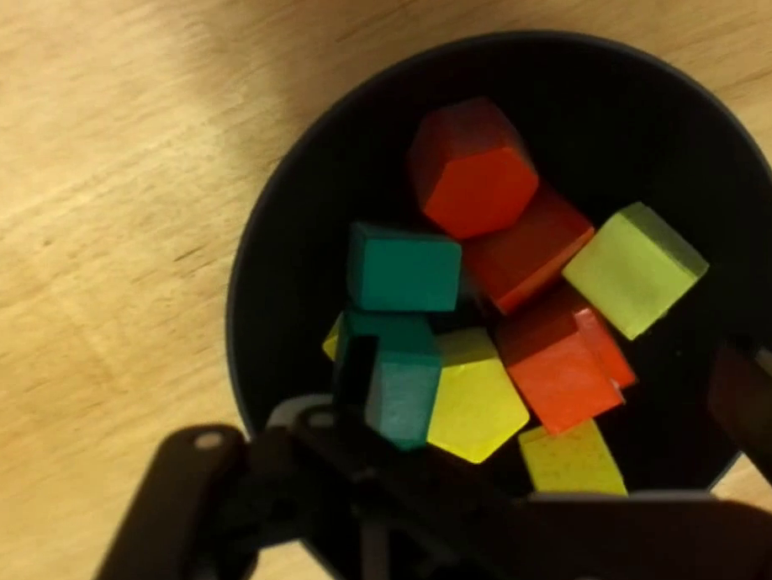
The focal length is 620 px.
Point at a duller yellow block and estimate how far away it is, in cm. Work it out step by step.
Pixel: (572, 465)
Opposite edges: (528, 470), (611, 456)
Size in pixels = √((611 - 528)² + (470 - 456)²) = 84 px
True size ≈ 3.0 cm
Depth = focal length × true size / size in pixels = 620 × 3.0 / 84 = 22.1 cm
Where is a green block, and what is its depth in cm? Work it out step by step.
Pixel: (404, 263)
Opposite edges: (400, 310), (407, 231)
Size in pixels = √((407 - 400)² + (310 - 231)²) = 79 px
True size ≈ 2.5 cm
Depth = focal length × true size / size in pixels = 620 × 2.5 / 79 = 19.6 cm
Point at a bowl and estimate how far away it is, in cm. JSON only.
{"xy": [631, 135], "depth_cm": 20.7}
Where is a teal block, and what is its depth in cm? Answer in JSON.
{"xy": [408, 367], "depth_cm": 18.0}
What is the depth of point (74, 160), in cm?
21.2
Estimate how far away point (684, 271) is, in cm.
19.6
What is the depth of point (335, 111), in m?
0.15
